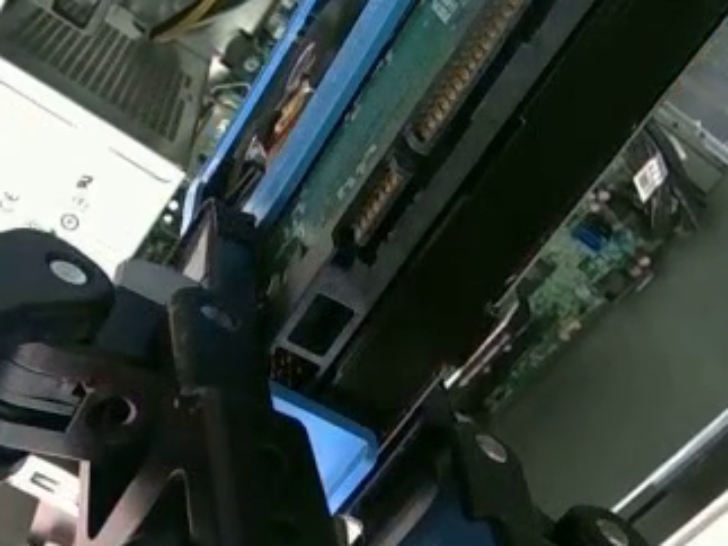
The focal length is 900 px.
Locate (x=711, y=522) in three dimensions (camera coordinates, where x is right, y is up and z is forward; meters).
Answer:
(0.239, -0.174, 0.640)

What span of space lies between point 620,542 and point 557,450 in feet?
1.181

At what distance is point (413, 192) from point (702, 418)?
0.304 metres

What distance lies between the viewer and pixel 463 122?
0.392 feet

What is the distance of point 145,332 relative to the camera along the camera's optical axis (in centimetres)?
11.5

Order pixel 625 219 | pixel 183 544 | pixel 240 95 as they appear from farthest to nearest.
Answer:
1. pixel 625 219
2. pixel 240 95
3. pixel 183 544

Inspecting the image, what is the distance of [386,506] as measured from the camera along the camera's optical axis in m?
0.127

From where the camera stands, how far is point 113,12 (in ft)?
1.388

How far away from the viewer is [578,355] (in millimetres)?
514

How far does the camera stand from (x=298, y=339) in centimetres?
12.8

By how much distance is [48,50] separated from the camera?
12.83 inches

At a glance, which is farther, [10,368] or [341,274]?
[341,274]

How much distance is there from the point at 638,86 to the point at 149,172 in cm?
22.9

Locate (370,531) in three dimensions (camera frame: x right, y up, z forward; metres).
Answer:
(0.001, -0.037, 0.126)

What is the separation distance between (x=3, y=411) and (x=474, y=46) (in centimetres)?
7.3

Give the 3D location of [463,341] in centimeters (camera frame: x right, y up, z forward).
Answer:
(1.4, -1.0, 13.1)

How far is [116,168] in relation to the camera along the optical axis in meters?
0.315

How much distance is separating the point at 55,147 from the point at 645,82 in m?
0.241

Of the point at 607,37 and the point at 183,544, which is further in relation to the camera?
the point at 607,37

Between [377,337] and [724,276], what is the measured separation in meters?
0.360

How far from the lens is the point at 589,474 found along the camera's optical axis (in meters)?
0.432

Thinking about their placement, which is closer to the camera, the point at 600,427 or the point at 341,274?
the point at 341,274

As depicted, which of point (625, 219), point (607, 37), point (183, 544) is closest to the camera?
point (183, 544)
